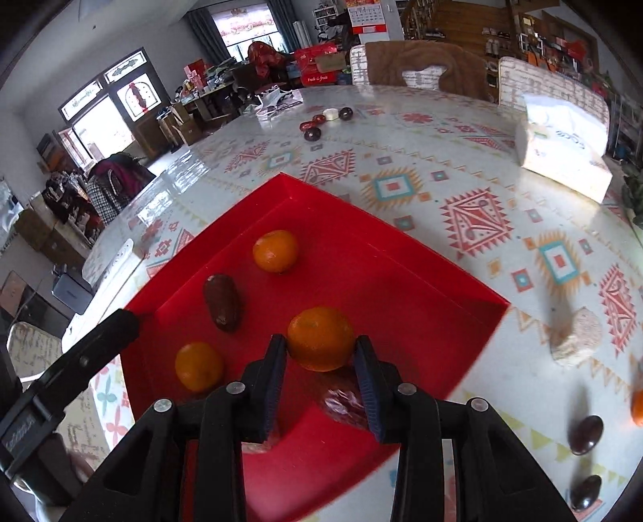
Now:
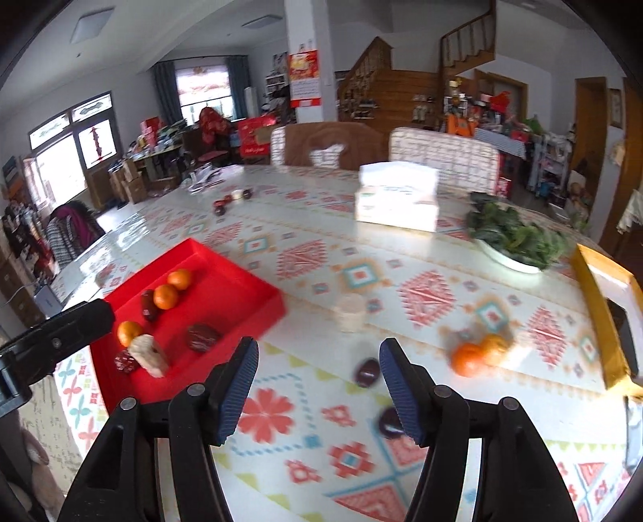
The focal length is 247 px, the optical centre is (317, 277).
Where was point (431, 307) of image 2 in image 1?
[623, 324]
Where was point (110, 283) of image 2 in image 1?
[155, 251]
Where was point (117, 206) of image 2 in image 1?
[171, 150]
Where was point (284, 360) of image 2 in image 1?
hidden
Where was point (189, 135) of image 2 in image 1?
[240, 71]
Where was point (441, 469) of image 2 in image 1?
on the gripper
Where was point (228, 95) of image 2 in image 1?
[275, 31]
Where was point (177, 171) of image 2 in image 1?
[232, 108]
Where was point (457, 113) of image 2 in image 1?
[536, 53]
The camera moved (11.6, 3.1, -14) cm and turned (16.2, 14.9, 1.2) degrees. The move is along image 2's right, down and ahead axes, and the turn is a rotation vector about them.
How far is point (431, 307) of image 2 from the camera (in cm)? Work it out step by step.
In image 1: (623, 324)
Lens distortion: too large to triangulate
Depth: about 27.3 cm
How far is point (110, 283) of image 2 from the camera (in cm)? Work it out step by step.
In image 1: (155, 251)
Lens distortion: too large to triangulate
Depth: about 36.8 cm
